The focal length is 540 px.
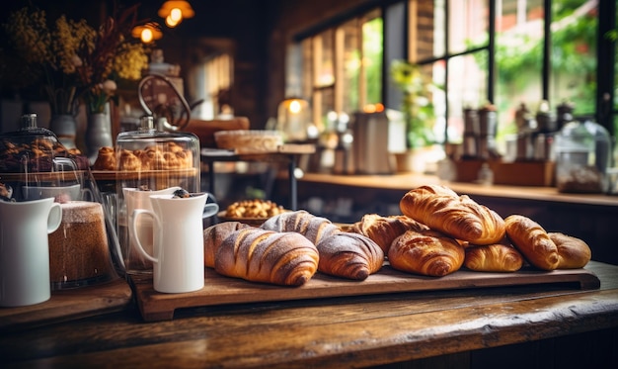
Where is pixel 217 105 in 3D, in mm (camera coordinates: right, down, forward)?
(-1505, -1302, 8820)

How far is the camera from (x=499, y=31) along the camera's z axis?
4430 millimetres

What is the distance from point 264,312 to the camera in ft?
3.35

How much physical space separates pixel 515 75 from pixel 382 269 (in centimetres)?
539

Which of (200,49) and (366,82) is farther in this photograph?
(200,49)

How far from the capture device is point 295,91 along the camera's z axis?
7.89 meters

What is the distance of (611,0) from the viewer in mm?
3289

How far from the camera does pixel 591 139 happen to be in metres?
3.05

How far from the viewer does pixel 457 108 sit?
4852 millimetres

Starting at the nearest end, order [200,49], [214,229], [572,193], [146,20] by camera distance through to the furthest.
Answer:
[214,229] < [146,20] < [572,193] < [200,49]

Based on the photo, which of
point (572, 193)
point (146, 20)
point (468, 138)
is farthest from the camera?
point (468, 138)

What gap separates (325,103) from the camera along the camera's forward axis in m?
7.33

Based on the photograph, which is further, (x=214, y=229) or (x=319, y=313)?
(x=214, y=229)

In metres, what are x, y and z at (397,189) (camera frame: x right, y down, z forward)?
(0.60, 0.03, 3.62)

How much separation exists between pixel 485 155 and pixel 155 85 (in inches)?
91.4

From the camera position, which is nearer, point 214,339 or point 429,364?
point 214,339

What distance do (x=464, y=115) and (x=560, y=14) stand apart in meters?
1.88

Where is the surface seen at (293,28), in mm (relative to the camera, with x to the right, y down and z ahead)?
(-218, -2223, 7629)

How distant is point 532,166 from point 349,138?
7.03ft

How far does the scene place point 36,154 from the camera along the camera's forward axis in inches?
45.8

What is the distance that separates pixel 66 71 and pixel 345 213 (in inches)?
102

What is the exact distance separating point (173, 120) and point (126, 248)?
1.38m

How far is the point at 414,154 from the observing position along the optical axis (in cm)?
495
